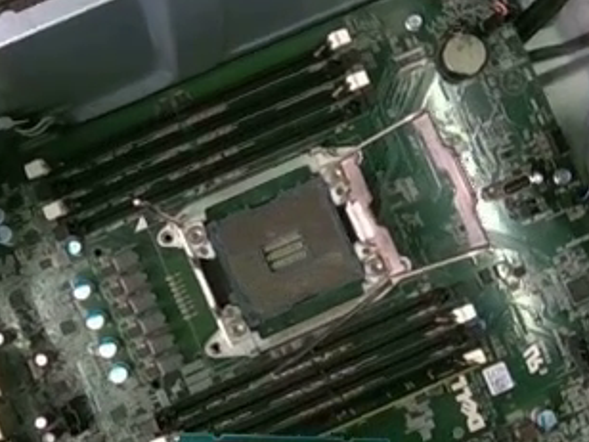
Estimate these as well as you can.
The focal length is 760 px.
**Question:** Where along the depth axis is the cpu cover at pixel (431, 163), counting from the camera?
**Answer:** Around 0.361 m.

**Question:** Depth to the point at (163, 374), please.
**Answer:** Around 0.337 m.

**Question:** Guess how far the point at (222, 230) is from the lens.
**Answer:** Around 0.345 m.

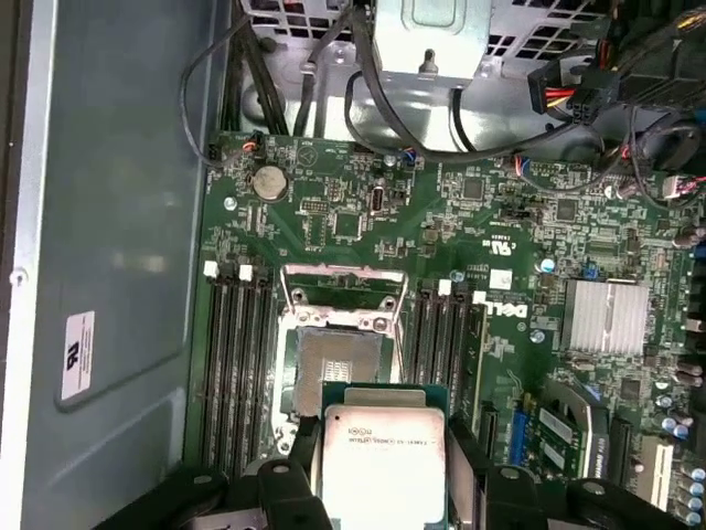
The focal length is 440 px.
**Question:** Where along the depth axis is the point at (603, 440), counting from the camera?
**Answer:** Around 0.199 m.

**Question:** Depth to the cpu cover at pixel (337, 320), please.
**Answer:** Around 0.259 m.

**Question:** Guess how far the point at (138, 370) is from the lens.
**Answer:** Around 0.206 m.

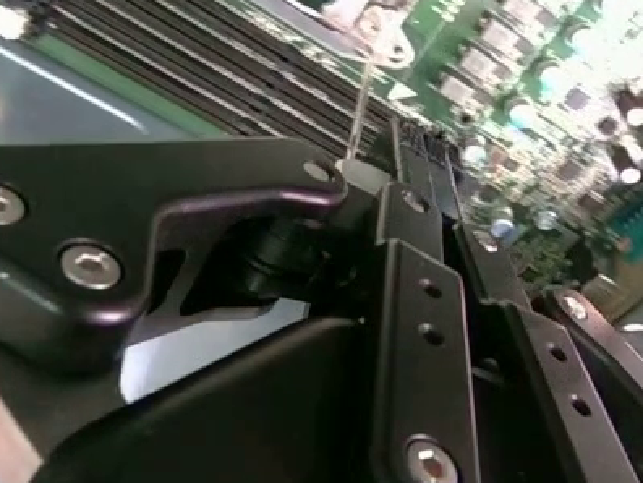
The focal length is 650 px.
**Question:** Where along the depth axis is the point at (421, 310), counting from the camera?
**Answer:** Around 0.094 m.

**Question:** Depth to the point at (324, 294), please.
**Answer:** Around 0.122 m.

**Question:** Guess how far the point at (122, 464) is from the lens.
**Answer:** Around 0.061 m.

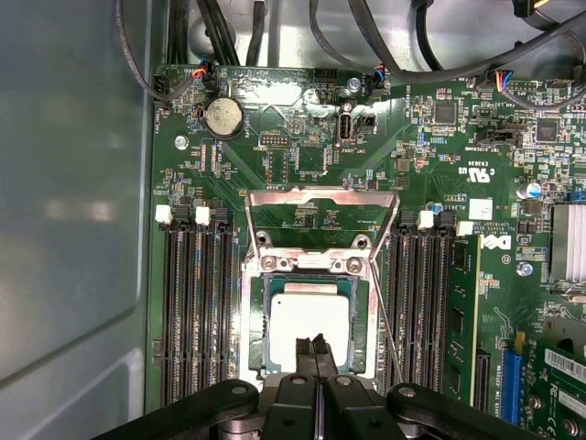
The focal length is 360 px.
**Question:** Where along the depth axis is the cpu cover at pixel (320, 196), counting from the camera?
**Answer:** Around 0.201 m.

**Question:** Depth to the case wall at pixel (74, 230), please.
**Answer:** Around 0.134 m.

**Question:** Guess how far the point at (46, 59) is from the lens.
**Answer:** Around 0.112 m.

